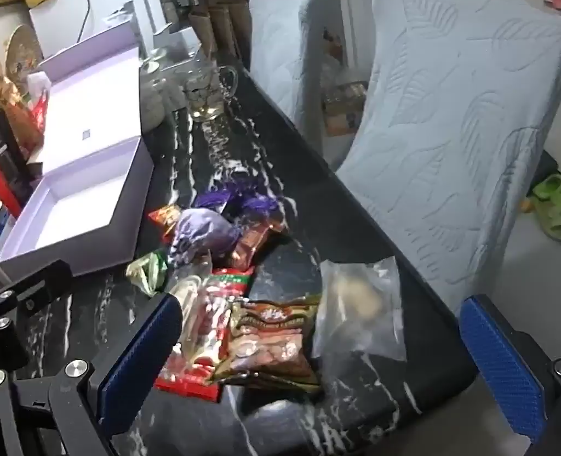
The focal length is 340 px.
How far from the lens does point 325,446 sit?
20.0cm

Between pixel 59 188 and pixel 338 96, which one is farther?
pixel 338 96

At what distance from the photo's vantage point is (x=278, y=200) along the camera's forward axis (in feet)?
1.318

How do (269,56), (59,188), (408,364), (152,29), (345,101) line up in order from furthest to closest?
(345,101) → (152,29) → (269,56) → (59,188) → (408,364)

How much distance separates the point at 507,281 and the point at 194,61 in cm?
118.3

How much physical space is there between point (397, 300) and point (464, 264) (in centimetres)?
30.0

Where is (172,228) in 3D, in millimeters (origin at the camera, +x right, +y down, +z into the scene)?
(-120, 2, 360)

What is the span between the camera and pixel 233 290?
0.306 metres

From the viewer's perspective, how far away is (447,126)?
47.7 centimetres

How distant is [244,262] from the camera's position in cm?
33.1

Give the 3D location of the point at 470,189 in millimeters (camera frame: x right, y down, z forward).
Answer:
(288, -55, 453)

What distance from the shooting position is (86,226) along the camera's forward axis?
45.1 centimetres

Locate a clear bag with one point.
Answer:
(362, 309)

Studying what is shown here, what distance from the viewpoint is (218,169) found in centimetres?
48.8

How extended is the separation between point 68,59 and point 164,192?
0.386 metres

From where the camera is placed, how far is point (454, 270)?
1.618 ft

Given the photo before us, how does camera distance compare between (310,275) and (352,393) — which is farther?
(310,275)

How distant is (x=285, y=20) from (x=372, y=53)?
141.2 centimetres
